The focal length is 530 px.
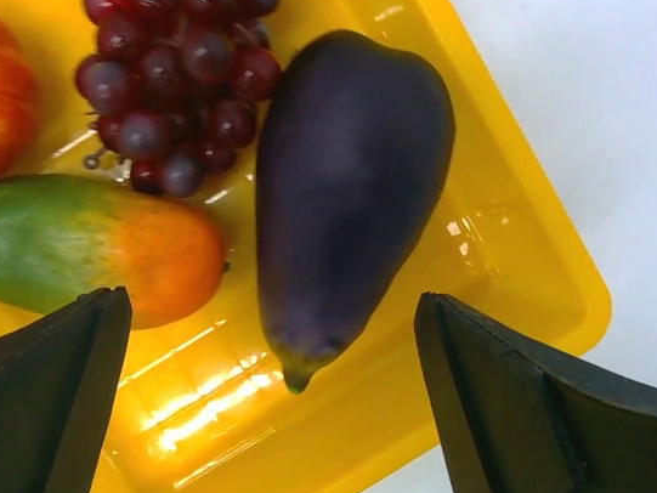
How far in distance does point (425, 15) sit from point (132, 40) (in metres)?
0.110

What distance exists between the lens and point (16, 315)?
9.44 inches

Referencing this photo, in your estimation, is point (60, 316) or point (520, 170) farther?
point (520, 170)

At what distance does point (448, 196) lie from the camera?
0.269 metres

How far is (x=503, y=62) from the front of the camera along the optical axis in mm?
270

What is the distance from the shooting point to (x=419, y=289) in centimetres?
27.3

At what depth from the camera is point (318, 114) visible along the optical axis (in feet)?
0.616

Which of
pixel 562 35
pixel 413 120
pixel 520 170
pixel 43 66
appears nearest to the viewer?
pixel 413 120

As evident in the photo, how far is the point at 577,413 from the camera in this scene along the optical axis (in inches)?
2.92

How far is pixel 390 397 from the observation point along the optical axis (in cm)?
24.5

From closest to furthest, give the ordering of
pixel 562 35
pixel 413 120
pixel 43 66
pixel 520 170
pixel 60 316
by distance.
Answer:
1. pixel 60 316
2. pixel 413 120
3. pixel 520 170
4. pixel 43 66
5. pixel 562 35

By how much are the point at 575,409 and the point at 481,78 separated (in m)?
0.156

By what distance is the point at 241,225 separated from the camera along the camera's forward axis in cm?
25.6

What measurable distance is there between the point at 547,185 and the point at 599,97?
0.332 feet

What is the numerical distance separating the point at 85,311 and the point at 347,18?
0.195 meters

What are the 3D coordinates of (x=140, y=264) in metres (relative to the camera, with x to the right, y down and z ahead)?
(-0.073, 0.007, 0.197)

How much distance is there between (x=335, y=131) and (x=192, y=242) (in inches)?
2.79

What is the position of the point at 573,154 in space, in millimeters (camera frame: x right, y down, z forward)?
(125, -47, 280)

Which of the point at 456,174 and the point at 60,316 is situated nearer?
the point at 60,316

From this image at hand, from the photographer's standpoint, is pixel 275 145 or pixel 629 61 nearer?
pixel 275 145

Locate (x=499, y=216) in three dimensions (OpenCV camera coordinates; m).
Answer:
(0.077, -0.014, 0.246)

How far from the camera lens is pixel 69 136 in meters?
0.238
